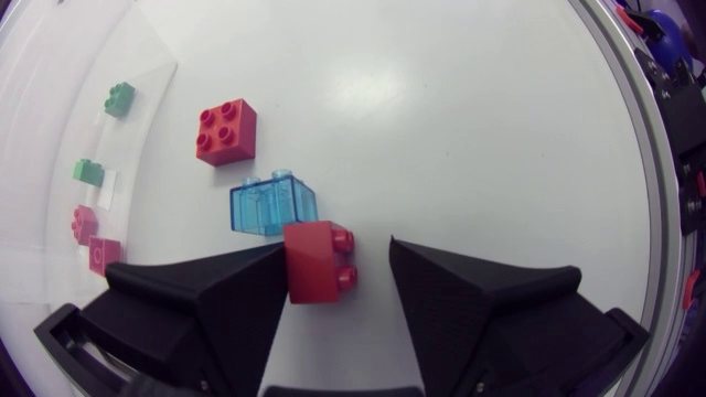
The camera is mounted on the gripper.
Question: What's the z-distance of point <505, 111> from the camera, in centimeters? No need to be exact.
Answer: Point <505, 111> sits about 12cm away.

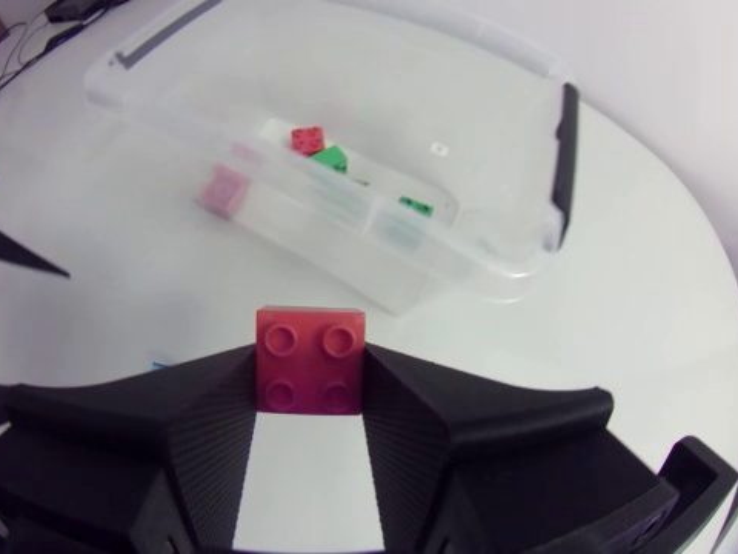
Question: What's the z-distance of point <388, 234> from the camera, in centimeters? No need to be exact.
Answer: Point <388, 234> sits about 13cm away.

